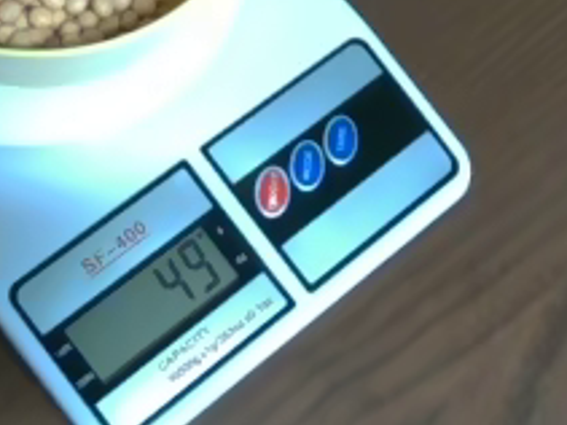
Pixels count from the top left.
The camera's distance to the surface at (248, 391) comes out to 27.0 cm.
Along the camera's viewing axis, the surface at (420, 229) is 28.5 cm out.
Looking through the camera, the surface at (433, 44) is about 32.4 cm away.
